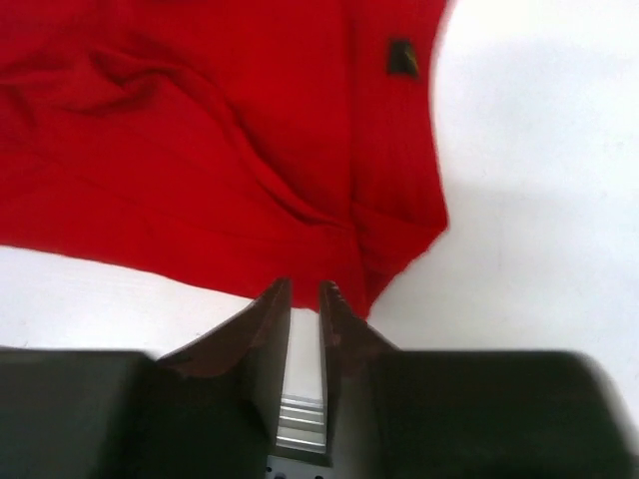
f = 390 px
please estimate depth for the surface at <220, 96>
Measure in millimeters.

201 millimeters

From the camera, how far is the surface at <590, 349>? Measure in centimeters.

24.0 centimeters

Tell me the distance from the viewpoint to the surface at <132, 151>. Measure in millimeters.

215 millimeters

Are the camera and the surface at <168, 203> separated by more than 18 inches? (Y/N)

N

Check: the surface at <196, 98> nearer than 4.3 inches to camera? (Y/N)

N

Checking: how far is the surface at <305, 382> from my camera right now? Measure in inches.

10.9 inches

